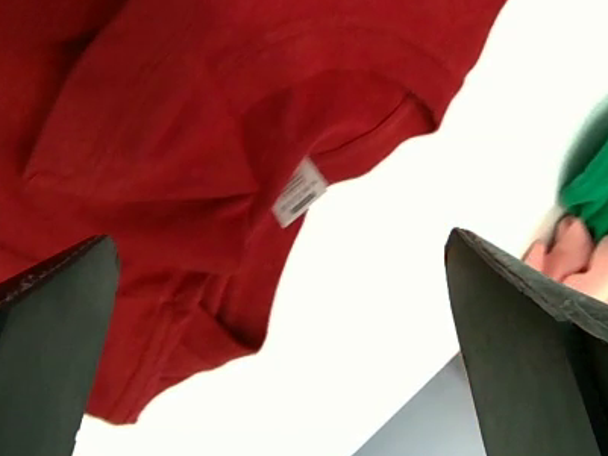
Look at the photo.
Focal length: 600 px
My fingers vs the red shirt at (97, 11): how far apart, left to right?
A. right by 5.9 centimetres B. left by 5.9 centimetres
=> B
By how much should the gripper move forward to bring its tips level with the red shirt?
A. 3.8 centimetres B. 7.9 centimetres
=> B
